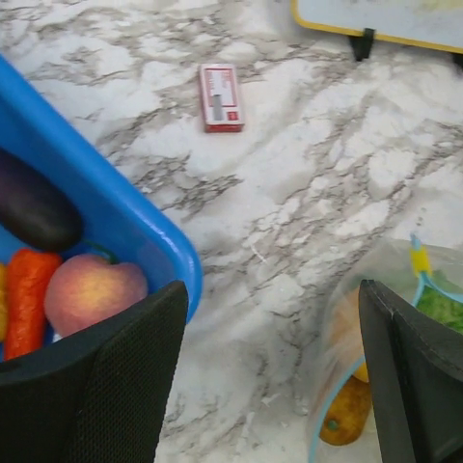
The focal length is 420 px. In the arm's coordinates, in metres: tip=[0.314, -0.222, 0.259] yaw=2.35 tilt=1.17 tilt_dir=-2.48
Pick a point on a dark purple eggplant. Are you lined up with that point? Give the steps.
Dark purple eggplant: at (1, 183)
Where the gripper would land if lowered vertically: (207, 329)
Error right in the image ≈ -0.162 m
Error up in the image ≈ 0.101 m
Image right, in the arm's axes = (cos(yaw), sin(yaw)) = (cos(2.35), sin(2.35)) = (-0.703, 0.711)
Image up, in the arm's axes = (-sin(yaw), cos(yaw)) = (-0.711, -0.703)
Move = error right × image right + error up × image up = -0.162 × (-0.703, 0.711) + 0.101 × (-0.711, -0.703) = (0.042, -0.186) m
Target = tip + move = (0.314, -0.222) + (0.042, -0.186) = (0.356, -0.408) m
Distance to move = √(0.042² + (-0.186)²) = 0.191 m
Lined up (within 0.02 m)? 0.191 ≥ 0.02, so no
